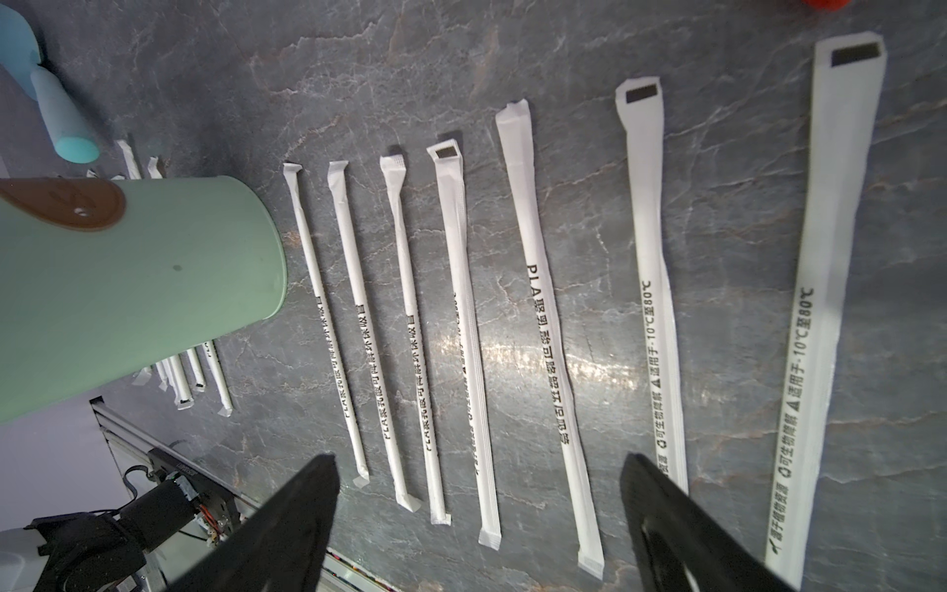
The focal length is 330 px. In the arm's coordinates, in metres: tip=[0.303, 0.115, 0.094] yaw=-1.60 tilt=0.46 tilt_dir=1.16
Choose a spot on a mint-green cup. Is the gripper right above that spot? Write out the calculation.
Mint-green cup: pixel (116, 297)
Where the gripper would land: (543, 355)
Error right in the image: about -0.197 m
Error up in the image: about 0.022 m
Image right, in the arm's axes = (cos(yaw), sin(yaw)) = (cos(-1.60), sin(-1.60)) = (-0.029, -1.000)
Image up, in the arm's axes = (-sin(yaw), cos(yaw)) = (1.000, -0.029)
Move = error right * image right + error up * image up = -0.197 * (-0.029, -1.000) + 0.022 * (1.000, -0.029) = (0.028, 0.196) m
Goal = tip + move = (0.303, 0.115) + (0.028, 0.196) = (0.331, 0.311) m
Distance to move = sqrt(0.028^2 + 0.196^2) = 0.198 m
Lined up (within 0.02 m)? 0.198 >= 0.02, so no
